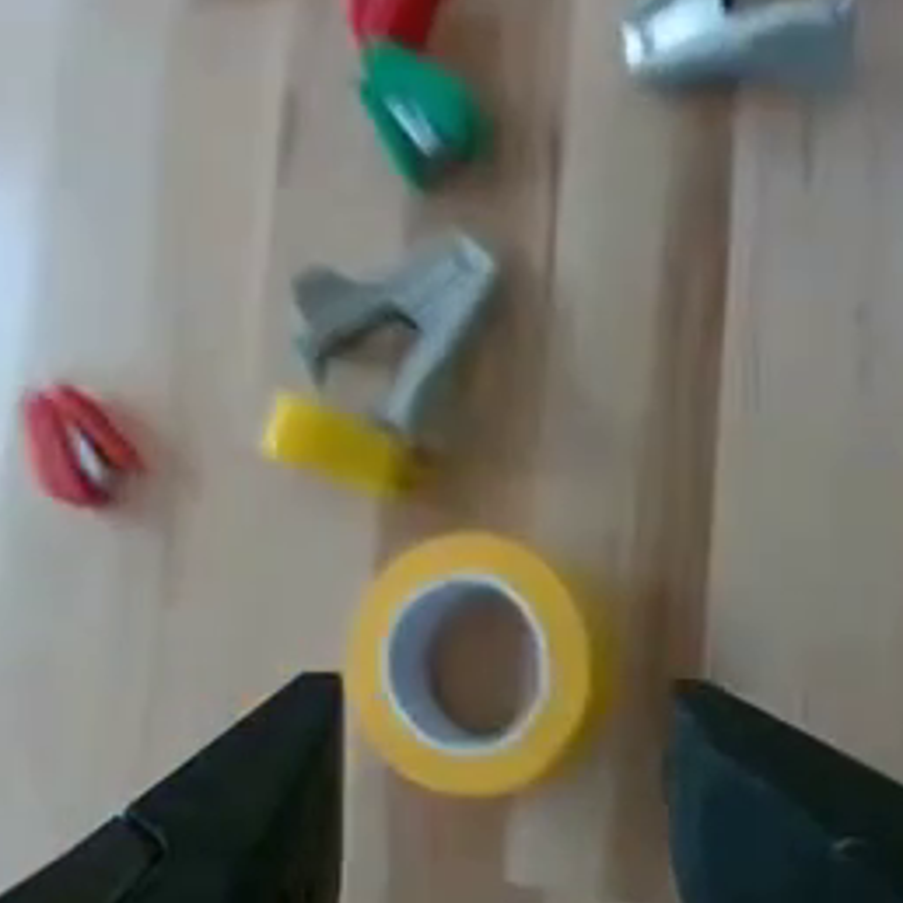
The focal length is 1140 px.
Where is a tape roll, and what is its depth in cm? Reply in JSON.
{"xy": [453, 761], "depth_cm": 26.4}
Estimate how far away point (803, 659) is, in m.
0.26
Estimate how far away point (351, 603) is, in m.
0.31
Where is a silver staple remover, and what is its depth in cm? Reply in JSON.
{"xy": [705, 36], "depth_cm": 26.8}
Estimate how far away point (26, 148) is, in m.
0.38
